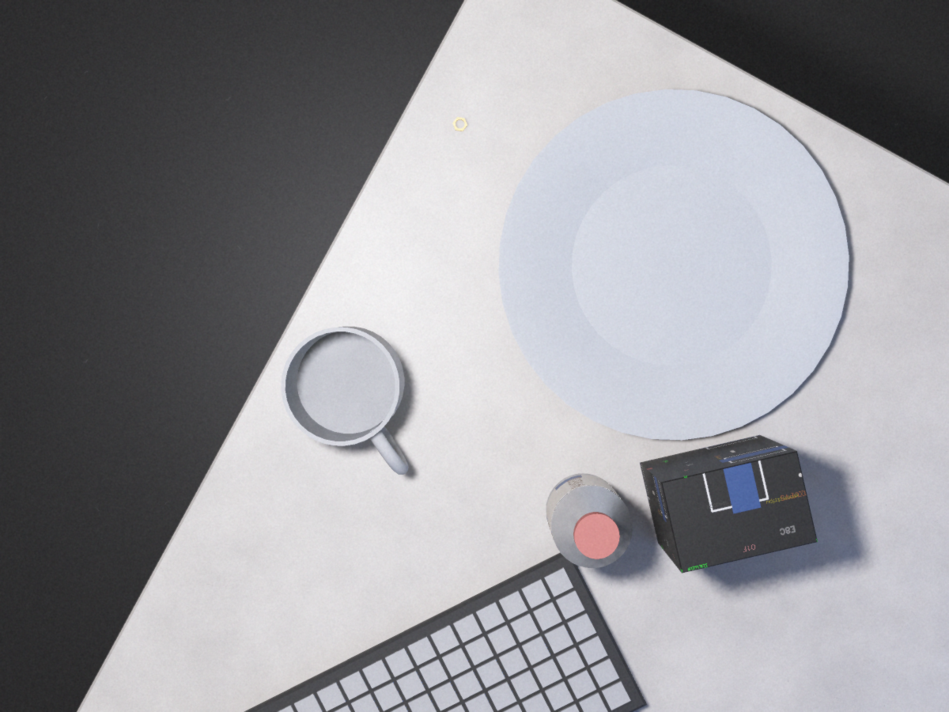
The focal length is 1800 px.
How far is the bottle at pixel column 588, row 520 from where the picture was taken (meters)? Reply in plain English. -> 1.20 m or so.
Give the depth of the plate at pixel column 673, row 264 relative to the camera. (in meters) Reply in plain English. -> 1.35 m, roughly.
how far apart the plate at pixel column 673, row 264 and the box at pixel column 728, row 502
(in meters) Reply in plain English. -> approx 0.22 m
I want to know how far the box at pixel column 728, row 502 is from the camera. (in meters) Reply in plain English. -> Maybe 1.20 m.
Which lies at a shorter distance from the camera: the point at column 776, row 79 or the mug at pixel column 345, row 389? Reply in plain English. -> The mug at pixel column 345, row 389.
